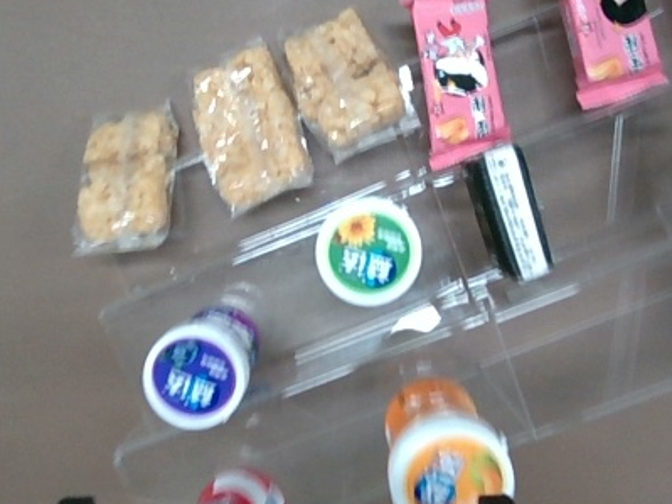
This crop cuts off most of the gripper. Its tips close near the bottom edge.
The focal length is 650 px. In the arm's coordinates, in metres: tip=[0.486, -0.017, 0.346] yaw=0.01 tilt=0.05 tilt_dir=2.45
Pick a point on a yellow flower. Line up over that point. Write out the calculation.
Yellow flower: at (357, 228)
Where the gripper would land: (343, 304)
Offset right in the picture ≈ 0.015 m
Offset up in the picture ≈ 0.062 m
Picture right, in the arm's axes = (cos(yaw), sin(yaw)) = (cos(0.01), sin(0.01)) = (1.000, 0.010)
Picture up, in the arm's axes = (-sin(yaw), cos(yaw)) = (-0.010, 1.000)
Move = offset right · picture right + offset up · picture up = 0.015 · (1.000, 0.010) + 0.062 · (-0.010, 1.000) = (0.014, 0.062) m
Target = tip + move = (0.486, -0.017) + (0.014, 0.062) = (0.500, 0.045) m
Distance to move = √(0.014² + 0.062²) = 0.064 m
Lined up before the move (within 0.02 m)? 0.064 ≥ 0.02, so no
